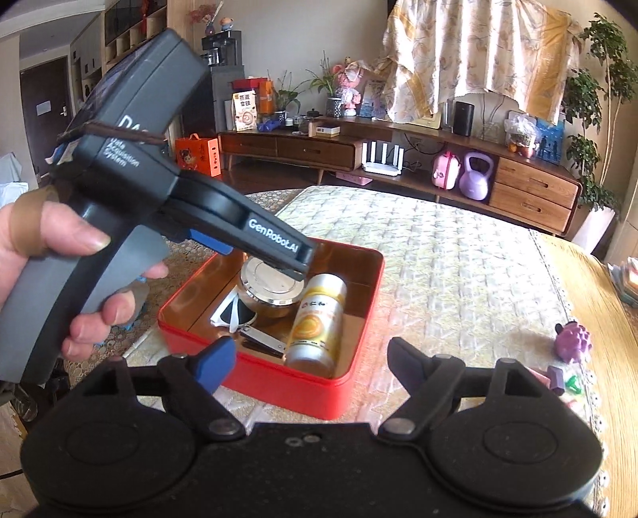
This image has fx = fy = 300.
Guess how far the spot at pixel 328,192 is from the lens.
0.599 m.
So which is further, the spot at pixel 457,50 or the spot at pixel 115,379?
The spot at pixel 457,50.
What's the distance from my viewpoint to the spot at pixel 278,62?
1.901 m.
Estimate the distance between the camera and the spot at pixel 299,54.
1.782 m.
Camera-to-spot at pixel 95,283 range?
0.125 m.
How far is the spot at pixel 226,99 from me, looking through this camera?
2.047 m.
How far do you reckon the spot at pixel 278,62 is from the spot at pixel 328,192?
1.998 m.
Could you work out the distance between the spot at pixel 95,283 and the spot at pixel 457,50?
1.903 m.
